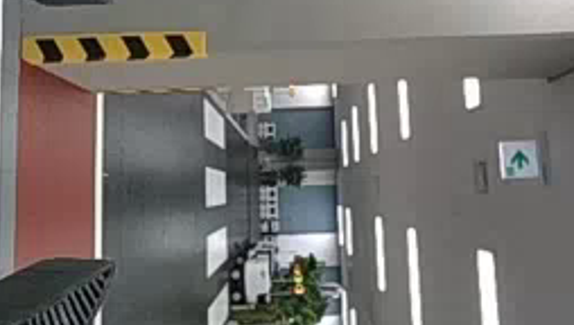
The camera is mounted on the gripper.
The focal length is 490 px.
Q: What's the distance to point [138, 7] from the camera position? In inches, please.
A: 81.8 in
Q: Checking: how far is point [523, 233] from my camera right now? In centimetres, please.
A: 337.0 cm
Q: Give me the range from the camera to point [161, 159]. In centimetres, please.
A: 458.0 cm
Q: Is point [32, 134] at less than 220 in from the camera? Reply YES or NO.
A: YES
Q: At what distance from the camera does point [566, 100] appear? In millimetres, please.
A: 2727 mm
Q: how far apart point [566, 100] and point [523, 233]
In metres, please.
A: 1.054 m
